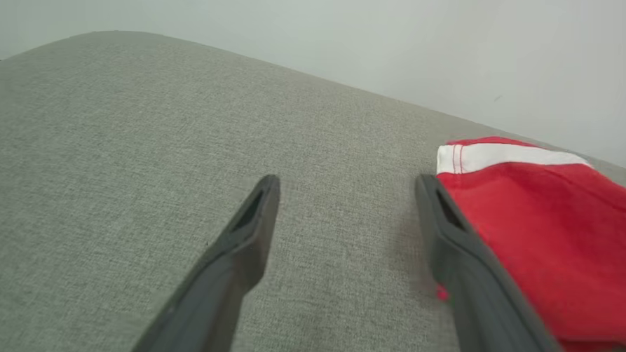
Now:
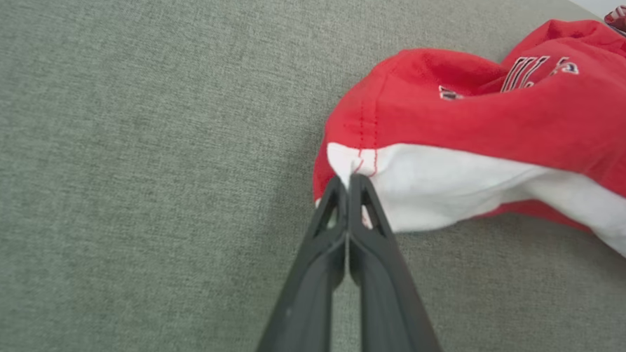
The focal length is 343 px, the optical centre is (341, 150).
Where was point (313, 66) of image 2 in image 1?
[346, 289]
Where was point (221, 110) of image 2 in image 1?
[257, 350]
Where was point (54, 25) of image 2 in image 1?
[120, 268]
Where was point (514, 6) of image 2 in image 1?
hidden
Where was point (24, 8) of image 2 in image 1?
[99, 253]
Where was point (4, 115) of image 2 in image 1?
out of view
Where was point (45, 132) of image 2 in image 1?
out of view
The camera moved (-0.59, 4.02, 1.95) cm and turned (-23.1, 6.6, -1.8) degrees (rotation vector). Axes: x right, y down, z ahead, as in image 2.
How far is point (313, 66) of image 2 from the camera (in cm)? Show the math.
In image 1: (346, 289)
Lens distortion: small
Without the rotation = (346, 289) rotated by (23.1, -6.6, 1.8) degrees = (305, 143)
Parallax in y = 143 − 66 = 77 px
Pixels from centre = 143 − 150 = -7 px
Depth = (focal length × move down − pixels from centre × move ahead) / parallax = (343 × 4.02 − (-7) × 1.95) / 77 = (1378.86 − (-13.65)) / 77 = 1392.51 / 77 = 18.1 cm
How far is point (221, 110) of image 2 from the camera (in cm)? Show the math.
In image 1: (257, 350)
Lens distortion: small
Without the rotation = (257, 350) rotated by (23.1, -6.6, 1.8) degrees = (224, 194)
Parallax in y = 194 − 110 = 84 px
Pixels from centre = 194 − 150 = 44 px
Depth = (focal length × move down − pixels from centre × move ahead) / parallax = (343 × 4.02 − 44 × 1.95) / 84 = (1378.86 − 85.8) / 84 = 1293.06 / 84 = 15.4 cm
